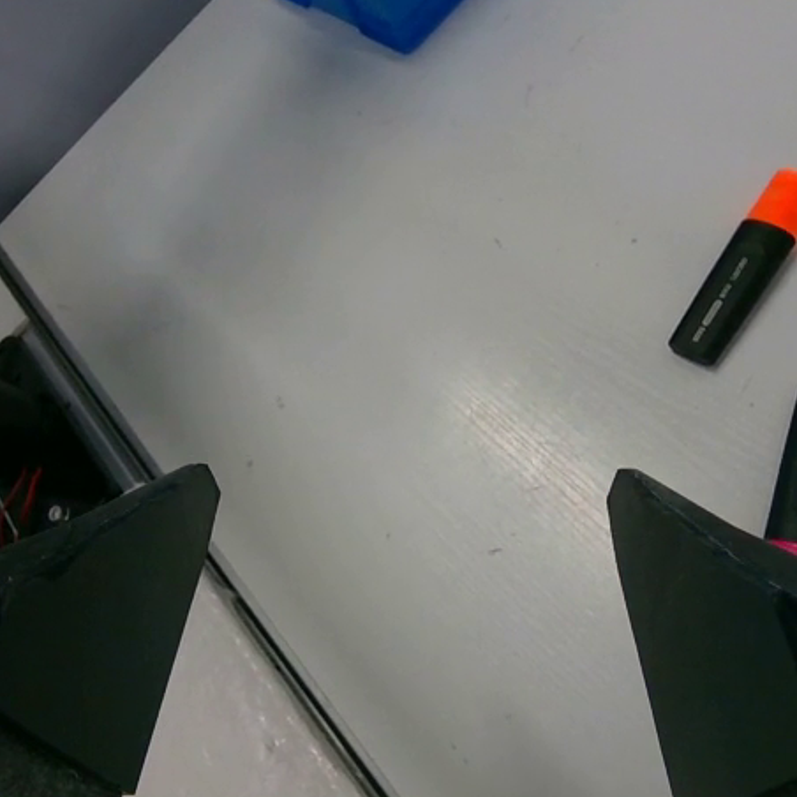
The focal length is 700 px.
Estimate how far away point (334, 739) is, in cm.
32.4
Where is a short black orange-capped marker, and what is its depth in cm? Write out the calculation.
Location: (782, 216)
Opposite edges: (725, 251), (771, 281)
Apparent size = √((771 − 725)² + (281 − 251)²) = 55 px
Actual size ≈ 2.5 cm
Depth = focal length × actual size ÷ apparent size = 700 × 2.5 ÷ 55 = 31.8 cm
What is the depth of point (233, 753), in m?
0.334
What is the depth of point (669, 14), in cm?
42.1
